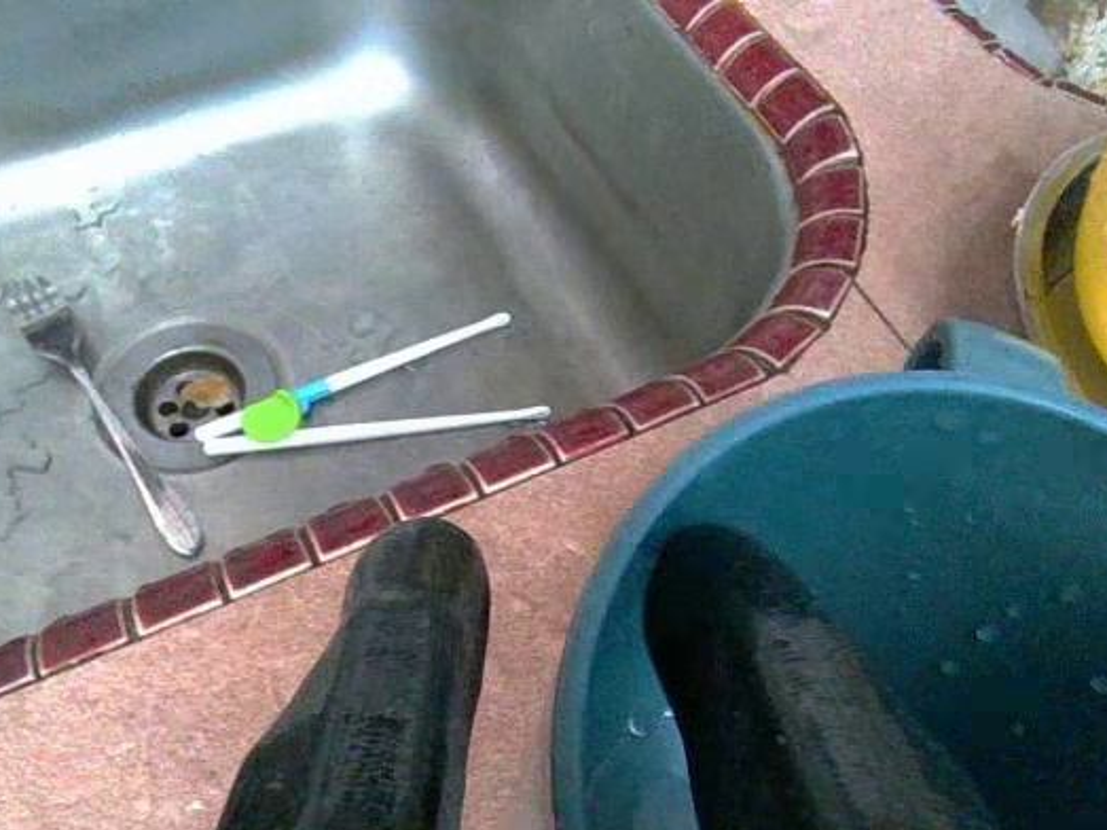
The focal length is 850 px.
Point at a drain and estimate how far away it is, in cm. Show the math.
Location: (185, 375)
Endpoints: (131, 434), (260, 345)
Size in the image = sqrt((260 - 131)^2 + (434 - 345)^2) = 157 px
Real size: about 7.2 cm
Depth = focal length * real size / size in the image = 850 * 7.2 / 157 = 39.0 cm
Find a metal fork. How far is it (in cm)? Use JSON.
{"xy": [47, 322], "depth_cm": 40.2}
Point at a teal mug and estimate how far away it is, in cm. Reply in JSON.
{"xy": [974, 519], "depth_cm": 11.8}
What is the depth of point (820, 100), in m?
0.258
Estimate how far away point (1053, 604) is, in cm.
12.0
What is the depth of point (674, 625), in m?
0.094
